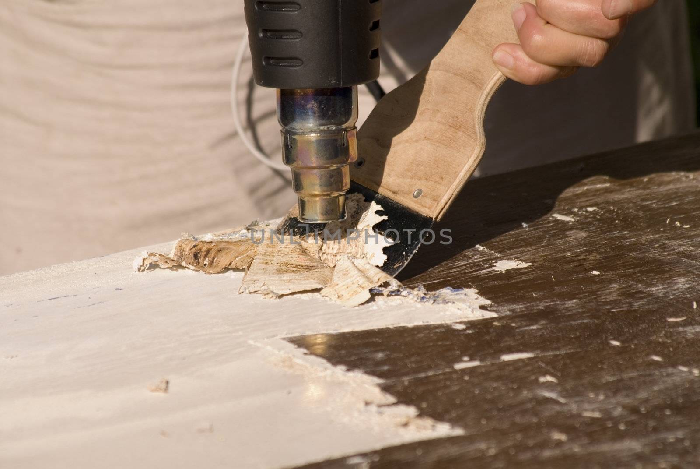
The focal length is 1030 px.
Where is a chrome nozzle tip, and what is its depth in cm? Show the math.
Pixel: (322, 209)
Edge pixels: (299, 211), (344, 207)
Span in pixels = √((344 - 299)² + (211 - 207)²) = 45 px
Real span ≈ 2.6 cm
Depth = focal length × real span / span in pixels = 1030 × 2.6 / 45 = 59.5 cm
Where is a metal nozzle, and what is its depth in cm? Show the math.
Pixel: (319, 148)
Edge pixels: (316, 90), (323, 221)
Span in pixels = √((323 - 316)² + (221 - 90)²) = 131 px
Real span ≈ 7.2 cm
Depth = focal length × real span / span in pixels = 1030 × 7.2 / 131 = 56.6 cm
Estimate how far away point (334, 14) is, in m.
0.547
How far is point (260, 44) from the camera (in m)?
0.556
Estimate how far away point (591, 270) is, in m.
0.610
